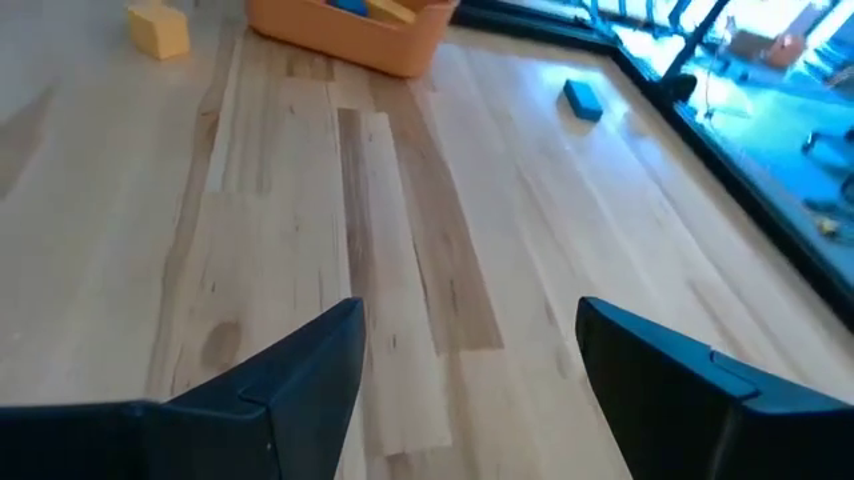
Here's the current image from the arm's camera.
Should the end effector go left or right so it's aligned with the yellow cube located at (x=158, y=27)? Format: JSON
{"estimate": "left"}
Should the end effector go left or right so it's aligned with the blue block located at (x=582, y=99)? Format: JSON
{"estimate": "right"}
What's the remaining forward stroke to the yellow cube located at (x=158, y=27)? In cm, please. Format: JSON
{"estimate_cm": 27.1}
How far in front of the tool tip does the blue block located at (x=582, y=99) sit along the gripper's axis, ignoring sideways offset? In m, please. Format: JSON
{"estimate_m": 0.413}
